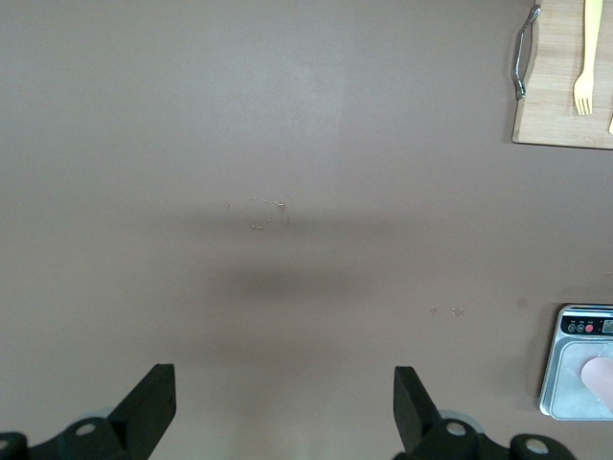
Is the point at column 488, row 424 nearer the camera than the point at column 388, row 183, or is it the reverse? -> The point at column 388, row 183.
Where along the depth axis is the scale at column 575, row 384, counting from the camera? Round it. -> Roughly 61 cm.
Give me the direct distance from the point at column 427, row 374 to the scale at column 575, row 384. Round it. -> Roughly 24 cm.
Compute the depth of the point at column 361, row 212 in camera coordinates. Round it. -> Roughly 56 cm.
